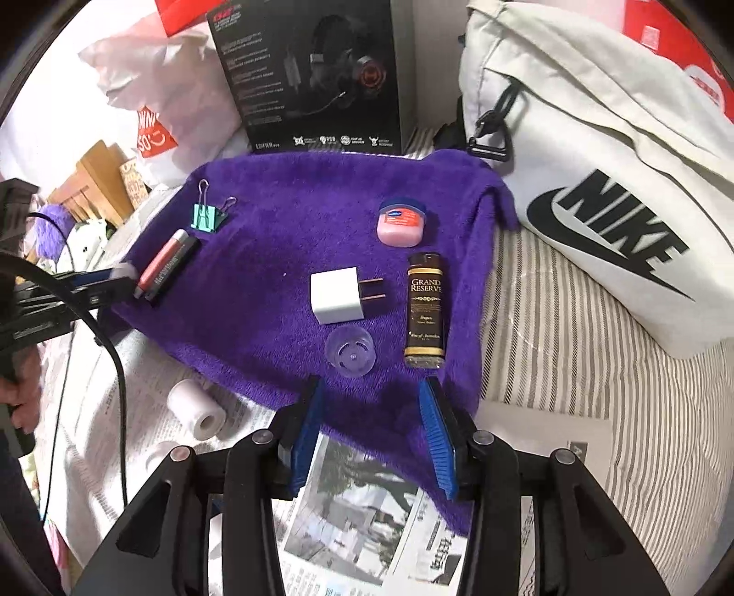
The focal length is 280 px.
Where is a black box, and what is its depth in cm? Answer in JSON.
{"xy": [317, 73], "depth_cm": 20.8}
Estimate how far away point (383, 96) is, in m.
0.220
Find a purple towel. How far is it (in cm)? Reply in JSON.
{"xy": [235, 317], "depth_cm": 19.1}
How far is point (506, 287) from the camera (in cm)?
18.6
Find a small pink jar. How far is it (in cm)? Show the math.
Location: (401, 222)
Opposite edges: (378, 219), (424, 225)
Apparent span = √((424 − 378)² + (225 − 219)²) = 46 px
True span ≈ 3.3 cm
Distance from the camera = focal length × true span / apparent span = 280 × 3.3 / 46 = 20.1 cm
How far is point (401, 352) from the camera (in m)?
0.165
